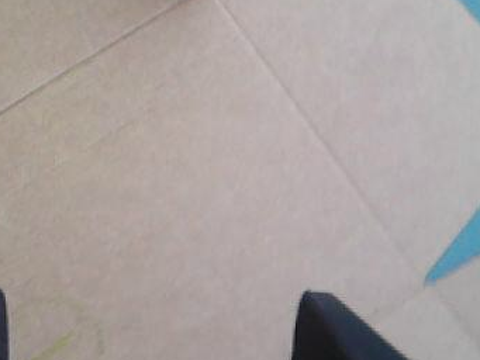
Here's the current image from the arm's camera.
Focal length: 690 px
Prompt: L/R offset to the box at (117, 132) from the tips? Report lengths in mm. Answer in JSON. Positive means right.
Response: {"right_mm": -15}

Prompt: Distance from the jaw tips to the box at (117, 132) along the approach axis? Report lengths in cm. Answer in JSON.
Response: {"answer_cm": 24}

